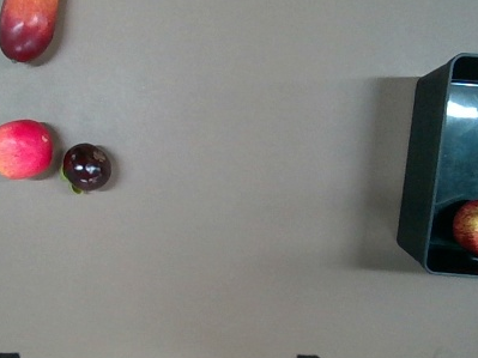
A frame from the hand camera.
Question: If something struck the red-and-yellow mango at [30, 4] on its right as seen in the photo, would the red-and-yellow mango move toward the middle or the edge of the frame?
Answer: the edge

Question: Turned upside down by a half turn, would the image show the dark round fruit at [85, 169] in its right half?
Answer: yes

